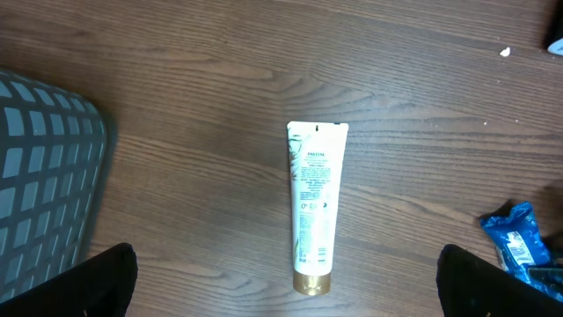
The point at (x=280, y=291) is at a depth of 0.403 metres.
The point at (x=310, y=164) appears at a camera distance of 0.359 metres.
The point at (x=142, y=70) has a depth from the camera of 0.385 metres.
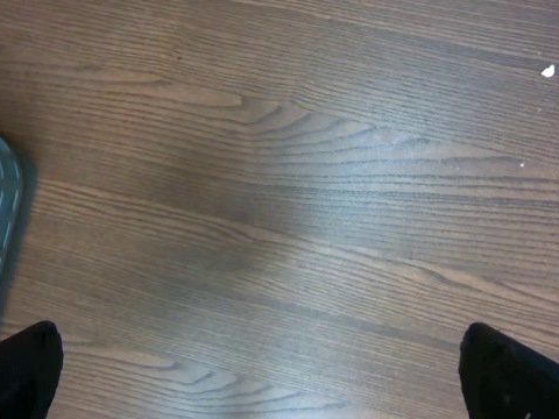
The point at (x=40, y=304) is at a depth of 0.395 metres.
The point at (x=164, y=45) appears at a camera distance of 0.369 metres.
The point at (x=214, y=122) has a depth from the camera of 0.376 metres.
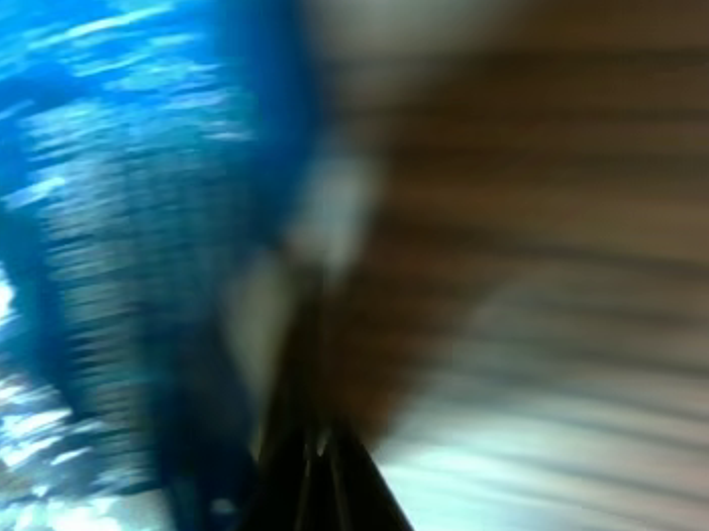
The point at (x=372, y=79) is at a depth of 0.063 metres.
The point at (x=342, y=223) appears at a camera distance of 0.077 metres.
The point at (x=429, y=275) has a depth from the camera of 0.076 metres.
